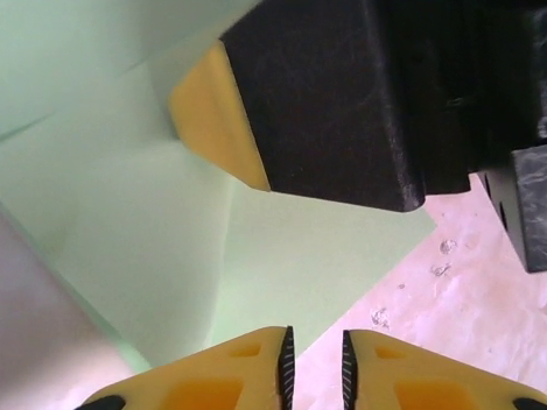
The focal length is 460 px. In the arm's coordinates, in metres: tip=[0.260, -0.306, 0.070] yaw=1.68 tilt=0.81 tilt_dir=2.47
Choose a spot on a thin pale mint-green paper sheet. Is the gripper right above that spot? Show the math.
Thin pale mint-green paper sheet: at (189, 260)
Going straight down, the gripper lands at: (212, 309)
Offset right in the picture ≈ -0.007 m
Offset up in the picture ≈ 0.015 m
Picture right, in the arm's axes = (cos(yaw), sin(yaw)) = (cos(1.68), sin(1.68)) = (-0.109, 0.994)
Picture up, in the arm's axes = (-sin(yaw), cos(yaw)) = (-0.994, -0.109)
Move = offset right × picture right + offset up × picture up = -0.007 × (-0.109, 0.994) + 0.015 × (-0.994, -0.109) = (-0.014, -0.009) m
New position = tip + move = (0.260, -0.306) + (-0.014, -0.009) = (0.246, -0.315) m
Length of the move = √((-0.014)² + (-0.009)²) = 0.017 m
Lined up (within 0.02 m)? 0.017 < 0.02, so yes
